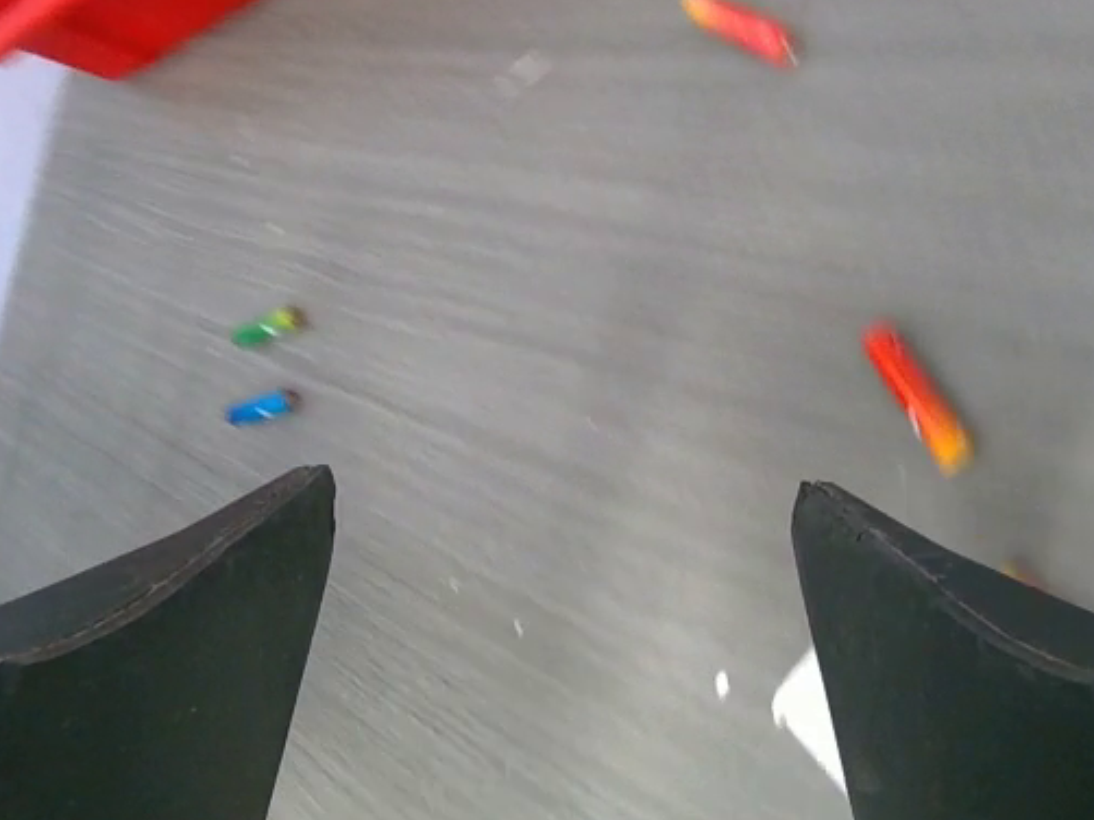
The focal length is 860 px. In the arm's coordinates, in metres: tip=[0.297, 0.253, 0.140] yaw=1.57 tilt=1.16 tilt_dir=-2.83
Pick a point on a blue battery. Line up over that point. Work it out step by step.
Blue battery: at (284, 400)
Going straight down, the gripper lands at: (817, 521)
Offset right in the image ≈ -0.242 m
Offset up in the image ≈ 0.059 m
Image right, in the arm's axes = (cos(yaw), sin(yaw)) = (cos(1.57), sin(1.57)) = (0.001, 1.000)
Image up, in the arm's axes = (-sin(yaw), cos(yaw)) = (-1.000, 0.001)
Move = offset right · image right + offset up · image up = -0.242 · (0.001, 1.000) + 0.059 · (-1.000, 0.001) = (-0.059, -0.242) m
Goal = tip + move = (0.297, 0.253) + (-0.059, -0.242) = (0.238, 0.011) m
Distance to move = √((-0.059)² + (-0.242)²) = 0.249 m
Already lined up (within 0.02 m)? 0.249 ≥ 0.02, so no
